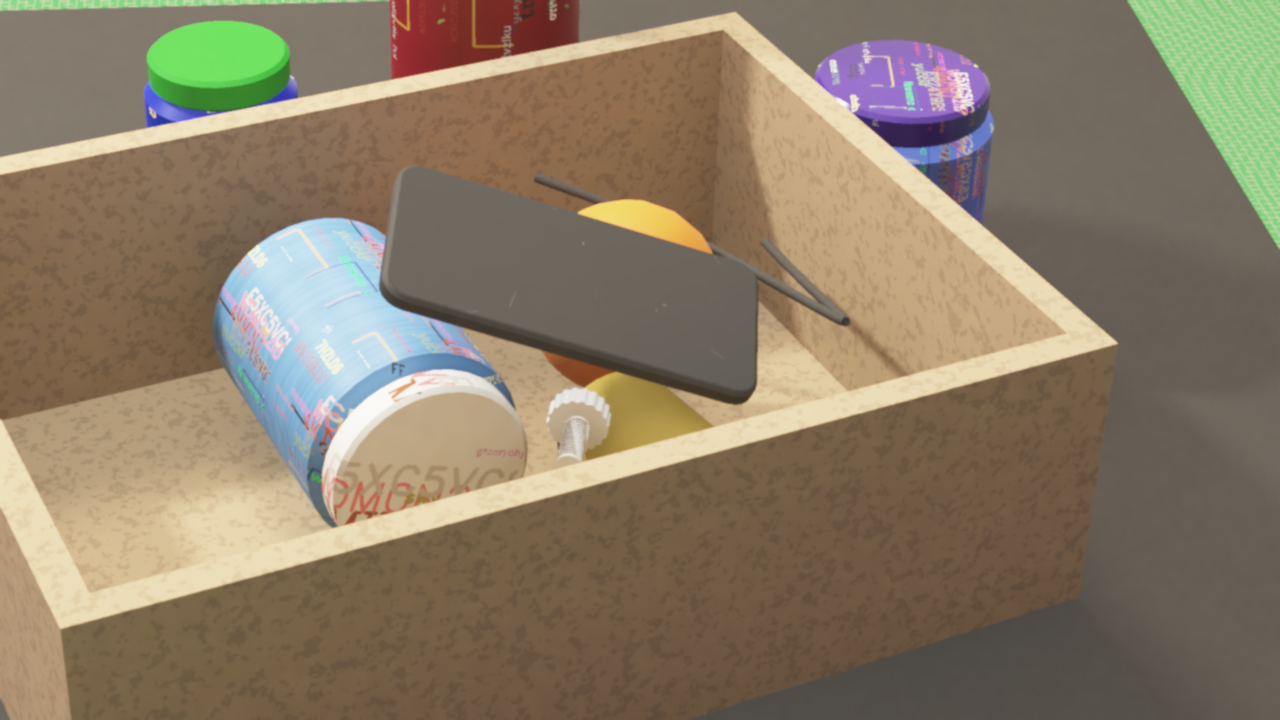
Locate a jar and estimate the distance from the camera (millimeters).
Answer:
(360,378), 1006 millimeters

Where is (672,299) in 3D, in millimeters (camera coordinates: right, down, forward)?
(13, -24, 1032)

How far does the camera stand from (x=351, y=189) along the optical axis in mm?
1140

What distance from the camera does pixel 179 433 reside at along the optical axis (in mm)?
1116

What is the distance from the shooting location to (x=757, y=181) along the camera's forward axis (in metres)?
1.190

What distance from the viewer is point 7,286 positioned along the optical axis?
1.088 metres

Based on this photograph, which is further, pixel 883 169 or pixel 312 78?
pixel 312 78

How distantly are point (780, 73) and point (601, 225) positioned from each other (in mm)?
151

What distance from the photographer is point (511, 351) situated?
46.30 inches

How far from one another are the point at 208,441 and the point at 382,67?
352 mm

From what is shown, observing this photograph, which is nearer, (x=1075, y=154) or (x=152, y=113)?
(x=152, y=113)

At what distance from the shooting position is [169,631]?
2.776 ft

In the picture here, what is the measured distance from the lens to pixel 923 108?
1.139 meters

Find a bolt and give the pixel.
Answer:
(577, 424)

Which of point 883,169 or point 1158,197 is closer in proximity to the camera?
point 883,169

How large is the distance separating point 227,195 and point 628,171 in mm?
192

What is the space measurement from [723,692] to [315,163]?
11.95 inches

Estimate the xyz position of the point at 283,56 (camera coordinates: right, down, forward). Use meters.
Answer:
(-0.159, -0.135, 1.181)

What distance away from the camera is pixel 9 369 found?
1.109 metres
